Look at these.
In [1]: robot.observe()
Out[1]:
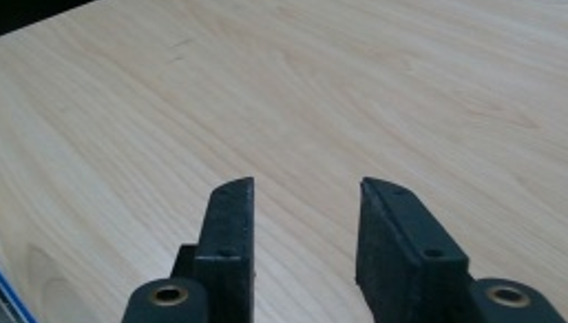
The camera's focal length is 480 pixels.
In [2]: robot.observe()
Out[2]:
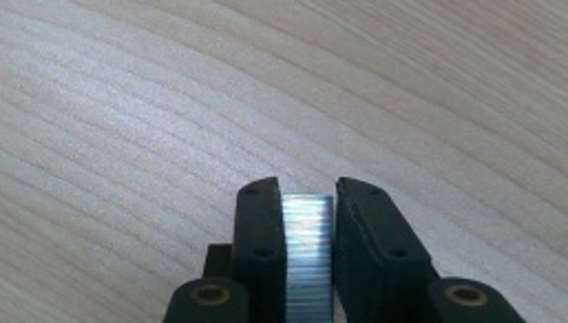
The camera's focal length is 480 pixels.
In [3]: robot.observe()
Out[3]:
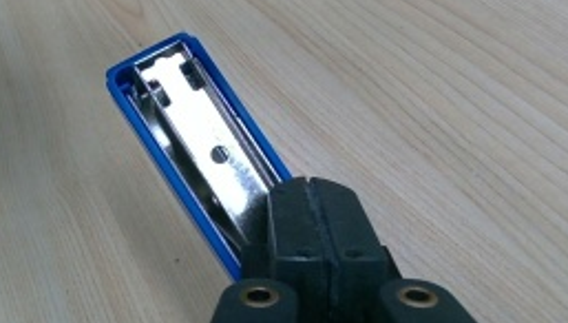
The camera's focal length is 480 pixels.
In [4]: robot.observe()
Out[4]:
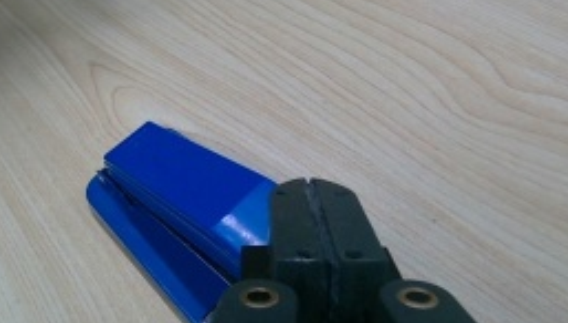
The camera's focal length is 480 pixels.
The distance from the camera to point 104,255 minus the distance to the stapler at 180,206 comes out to 0.03 m.
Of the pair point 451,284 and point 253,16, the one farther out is point 253,16.
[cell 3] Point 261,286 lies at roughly 0.07 m from the camera.
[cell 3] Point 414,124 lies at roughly 0.20 m from the camera.
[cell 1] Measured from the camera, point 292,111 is 0.34 m away.
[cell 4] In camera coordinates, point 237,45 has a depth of 0.26 m.
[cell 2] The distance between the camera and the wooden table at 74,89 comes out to 0.12 m.
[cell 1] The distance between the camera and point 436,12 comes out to 0.43 m.
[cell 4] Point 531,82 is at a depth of 0.22 m.
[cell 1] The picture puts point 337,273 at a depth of 0.24 m.
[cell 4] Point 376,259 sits 0.08 m from the camera.
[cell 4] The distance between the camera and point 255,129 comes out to 0.22 m.
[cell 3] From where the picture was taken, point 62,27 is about 0.28 m away.
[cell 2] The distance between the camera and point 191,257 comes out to 0.11 m.
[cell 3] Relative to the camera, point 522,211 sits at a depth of 0.17 m.
